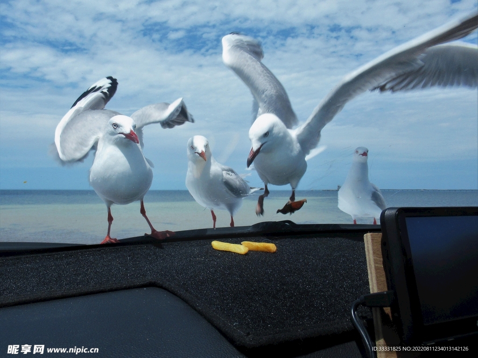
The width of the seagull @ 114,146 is 31 centimeters.
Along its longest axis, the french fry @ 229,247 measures 7 centimeters.
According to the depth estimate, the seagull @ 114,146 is 111 centimeters from the camera.
